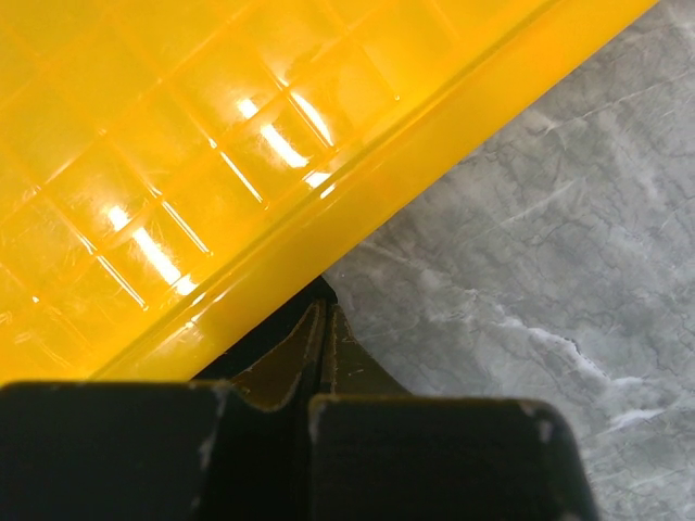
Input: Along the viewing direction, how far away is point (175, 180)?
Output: The depth is 0.142 m.
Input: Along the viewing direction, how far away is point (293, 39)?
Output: The depth is 0.136 m.
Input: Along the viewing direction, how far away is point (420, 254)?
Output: The depth is 0.152 m.
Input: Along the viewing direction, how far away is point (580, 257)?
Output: The depth is 0.155 m.
